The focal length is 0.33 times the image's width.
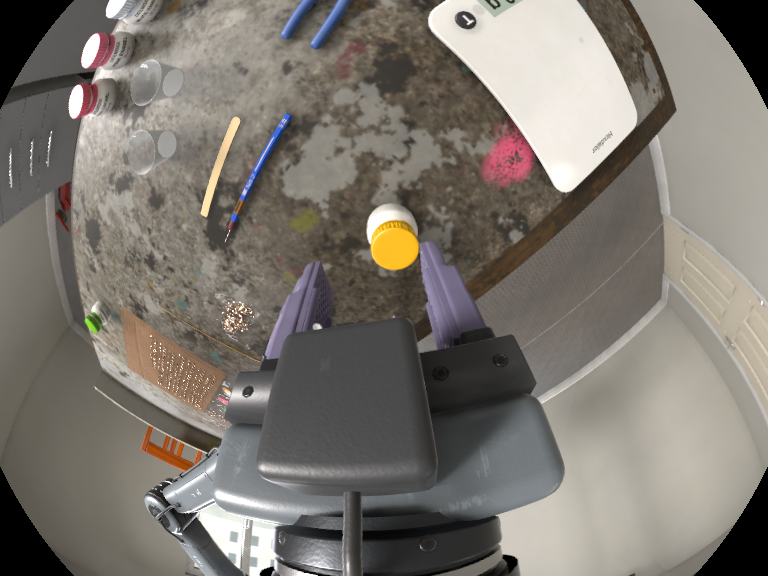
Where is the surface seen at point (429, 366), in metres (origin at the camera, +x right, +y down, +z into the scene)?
(0.013, 0.022, 0.069)

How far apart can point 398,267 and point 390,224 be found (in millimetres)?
37

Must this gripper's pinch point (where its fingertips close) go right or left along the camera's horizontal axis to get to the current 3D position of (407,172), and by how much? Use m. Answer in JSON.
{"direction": "right", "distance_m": 0.028}

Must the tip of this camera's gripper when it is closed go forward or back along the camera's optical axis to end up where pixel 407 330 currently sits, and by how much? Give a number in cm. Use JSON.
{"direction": "back", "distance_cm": 10.5}

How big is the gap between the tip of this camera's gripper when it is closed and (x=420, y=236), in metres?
0.115

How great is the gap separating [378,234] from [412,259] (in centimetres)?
3.6

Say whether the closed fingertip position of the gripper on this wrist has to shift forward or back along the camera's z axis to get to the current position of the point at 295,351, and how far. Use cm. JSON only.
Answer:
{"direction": "back", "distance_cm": 10.5}

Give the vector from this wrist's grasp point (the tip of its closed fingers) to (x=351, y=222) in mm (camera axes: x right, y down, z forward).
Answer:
(-25, -53, 84)

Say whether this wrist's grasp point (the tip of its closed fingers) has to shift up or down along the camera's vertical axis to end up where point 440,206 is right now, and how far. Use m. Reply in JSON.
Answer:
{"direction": "up", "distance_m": 0.069}

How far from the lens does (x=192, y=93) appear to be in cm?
14.2

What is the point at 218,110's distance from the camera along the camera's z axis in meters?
0.160

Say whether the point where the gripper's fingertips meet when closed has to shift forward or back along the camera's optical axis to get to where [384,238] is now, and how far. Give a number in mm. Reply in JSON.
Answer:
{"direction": "forward", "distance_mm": 38}

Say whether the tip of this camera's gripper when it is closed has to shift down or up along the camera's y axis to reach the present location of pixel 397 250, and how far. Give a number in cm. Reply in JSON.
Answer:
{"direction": "up", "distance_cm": 1.9}

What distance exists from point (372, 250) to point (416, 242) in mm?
36

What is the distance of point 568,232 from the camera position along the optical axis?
1149mm

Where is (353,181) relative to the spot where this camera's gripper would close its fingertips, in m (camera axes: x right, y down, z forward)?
(-0.021, -0.086, 0.060)

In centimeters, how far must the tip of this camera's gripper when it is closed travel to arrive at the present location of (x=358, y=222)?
10.2

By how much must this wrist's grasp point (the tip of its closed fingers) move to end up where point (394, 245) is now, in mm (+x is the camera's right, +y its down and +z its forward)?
(15, -23, 43)

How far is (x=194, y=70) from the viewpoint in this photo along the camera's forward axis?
0.127m

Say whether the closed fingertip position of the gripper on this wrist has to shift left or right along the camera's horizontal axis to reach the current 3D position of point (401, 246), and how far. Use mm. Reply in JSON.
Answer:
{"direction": "right", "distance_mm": 20}
